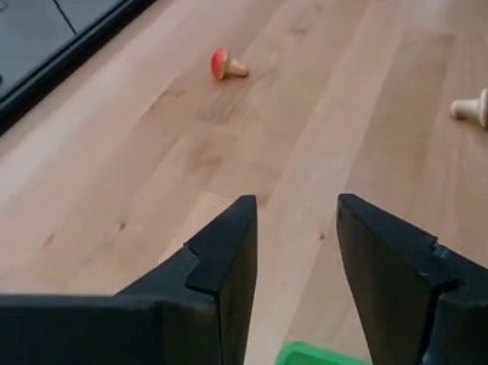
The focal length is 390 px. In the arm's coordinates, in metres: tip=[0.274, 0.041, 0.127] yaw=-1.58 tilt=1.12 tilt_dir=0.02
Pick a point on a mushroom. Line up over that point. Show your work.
Mushroom: at (483, 109)
Spot straight below the gripper: below the image
Error right in the image ≈ 0.149 m
Error up in the image ≈ 0.162 m
Image right, in the arm's axes = (cos(yaw), sin(yaw)) = (cos(-1.58), sin(-1.58)) = (-0.009, -1.000)
Image up, in the arm's axes = (-sin(yaw), cos(yaw)) = (1.000, -0.009)
Move = error right × image right + error up × image up = 0.149 × (-0.009, -1.000) + 0.162 × (1.000, -0.009) = (0.161, -0.150) m
Target = tip + move = (0.274, 0.041) + (0.161, -0.150) = (0.435, -0.109) m
Distance to move = √(0.161² + (-0.150)²) = 0.220 m
Lined up before the move (within 0.02 m)? 0.220 ≥ 0.02, so no
